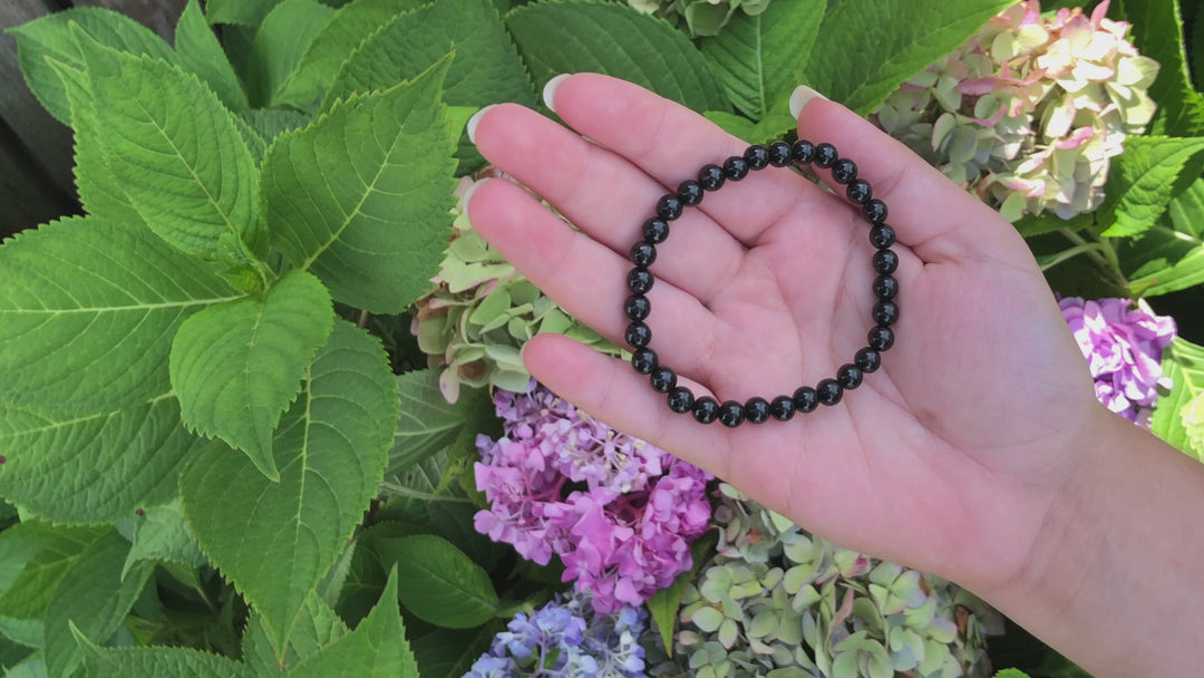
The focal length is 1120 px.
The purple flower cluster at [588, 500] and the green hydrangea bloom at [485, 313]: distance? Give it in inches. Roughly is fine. about 3 in
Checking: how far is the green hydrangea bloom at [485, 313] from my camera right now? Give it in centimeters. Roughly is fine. about 35 cm
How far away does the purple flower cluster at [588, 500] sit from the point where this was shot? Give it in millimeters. about 345 mm
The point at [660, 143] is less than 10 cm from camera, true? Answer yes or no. no
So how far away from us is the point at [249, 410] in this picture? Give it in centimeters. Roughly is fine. about 27 cm
